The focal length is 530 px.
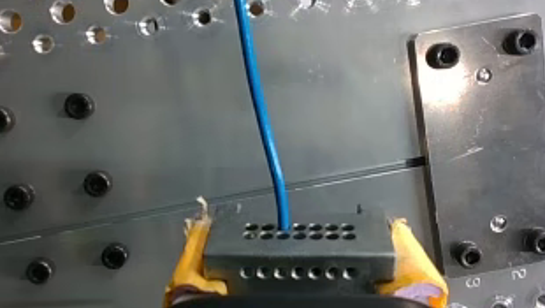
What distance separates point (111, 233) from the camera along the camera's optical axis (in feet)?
0.70

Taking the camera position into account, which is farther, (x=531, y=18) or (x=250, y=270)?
(x=531, y=18)

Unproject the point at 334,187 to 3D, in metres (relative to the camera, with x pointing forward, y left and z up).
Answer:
(0.212, -0.025, -0.013)

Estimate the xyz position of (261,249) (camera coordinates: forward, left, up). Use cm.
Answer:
(10.5, 0.2, -1.9)

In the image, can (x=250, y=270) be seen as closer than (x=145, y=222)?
Yes

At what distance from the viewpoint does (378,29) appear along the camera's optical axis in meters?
0.20

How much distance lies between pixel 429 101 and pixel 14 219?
0.17 metres

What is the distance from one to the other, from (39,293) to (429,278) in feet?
0.56

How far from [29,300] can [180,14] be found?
128mm

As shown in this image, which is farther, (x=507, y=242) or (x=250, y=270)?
(x=507, y=242)

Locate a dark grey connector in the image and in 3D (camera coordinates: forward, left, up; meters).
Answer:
(303,252), at (0.103, -0.006, -0.019)

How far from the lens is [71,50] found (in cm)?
20.2

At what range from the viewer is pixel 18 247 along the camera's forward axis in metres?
0.21

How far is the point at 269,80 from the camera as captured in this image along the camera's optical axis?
0.675 ft

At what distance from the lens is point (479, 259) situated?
0.689 feet

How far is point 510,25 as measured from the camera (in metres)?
0.20

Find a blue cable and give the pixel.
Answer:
(259, 101)

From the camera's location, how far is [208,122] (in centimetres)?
20.7

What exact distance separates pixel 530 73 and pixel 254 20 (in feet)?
0.35
